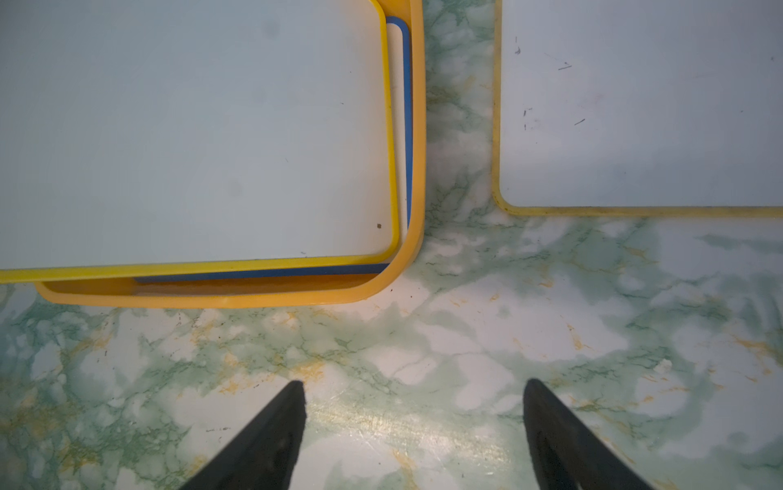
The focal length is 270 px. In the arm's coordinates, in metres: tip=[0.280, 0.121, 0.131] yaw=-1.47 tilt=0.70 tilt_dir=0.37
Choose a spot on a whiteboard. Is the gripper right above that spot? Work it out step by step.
Whiteboard: at (642, 89)
Spot straight below the gripper: (439, 345)
Error right in the image ≈ 0.154 m
Error up in the image ≈ 0.175 m
Image right, in the arm's axes = (cos(yaw), sin(yaw)) = (cos(-1.47), sin(-1.47)) = (0.101, -0.995)
Image up, in the arm's axes = (-sin(yaw), cos(yaw)) = (0.995, 0.101)
Move = error right × image right + error up × image up = 0.154 × (0.101, -0.995) + 0.175 × (0.995, 0.101) = (0.190, -0.136) m
Target = tip + move = (0.280, 0.121) + (0.190, -0.136) = (0.470, -0.015) m
Length of the move = √(0.190² + (-0.136)²) = 0.234 m
Lined up (within 0.02 m)? 0.234 ≥ 0.02, so no
